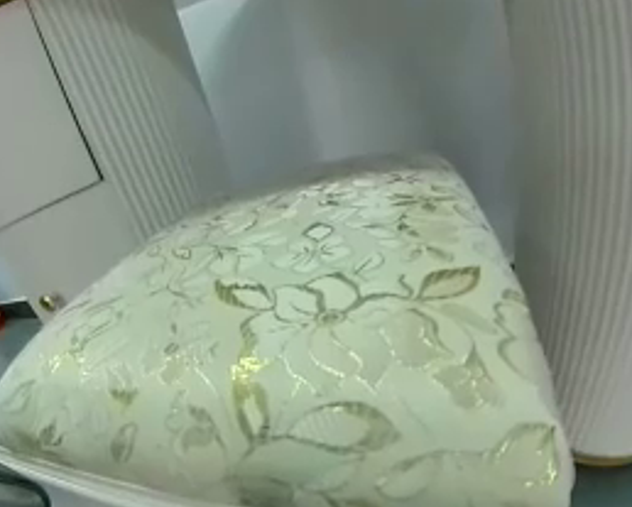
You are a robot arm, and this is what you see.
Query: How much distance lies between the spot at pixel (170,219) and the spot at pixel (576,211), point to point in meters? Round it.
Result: 0.44 m
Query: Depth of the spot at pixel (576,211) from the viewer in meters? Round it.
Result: 0.34 m
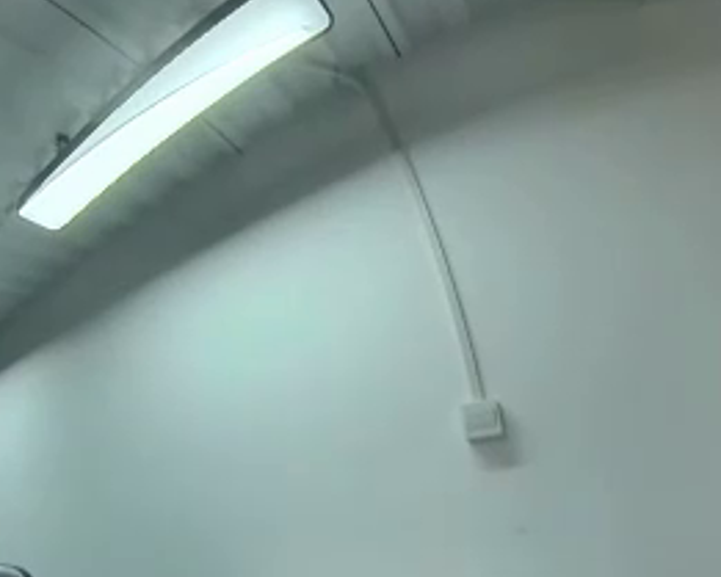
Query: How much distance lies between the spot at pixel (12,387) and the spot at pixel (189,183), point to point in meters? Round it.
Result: 1.73 m
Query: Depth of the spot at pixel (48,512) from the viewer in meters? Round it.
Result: 1.43 m
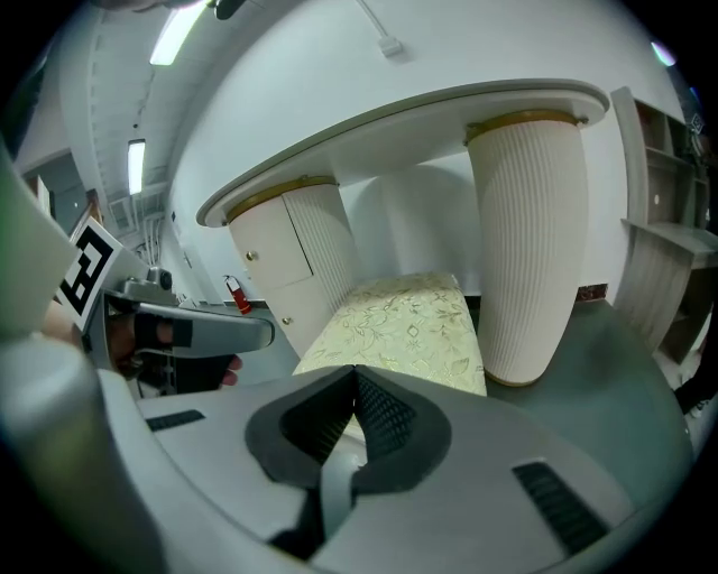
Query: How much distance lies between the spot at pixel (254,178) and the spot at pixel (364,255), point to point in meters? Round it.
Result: 0.66 m
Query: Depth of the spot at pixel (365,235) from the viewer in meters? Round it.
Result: 0.83 m
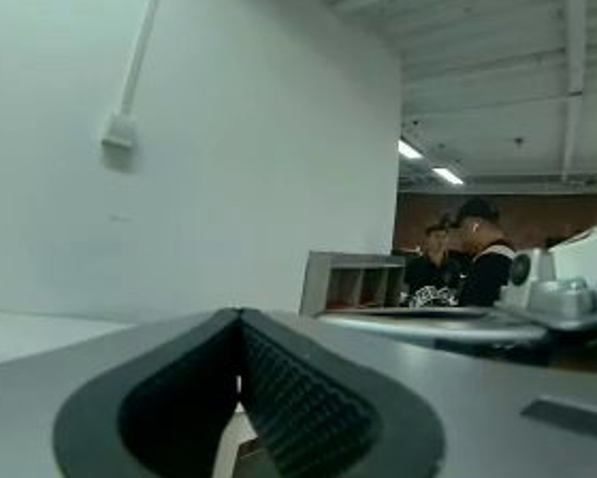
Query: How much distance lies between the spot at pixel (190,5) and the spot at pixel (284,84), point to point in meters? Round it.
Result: 0.53 m
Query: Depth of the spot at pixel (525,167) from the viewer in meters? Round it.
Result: 4.73 m
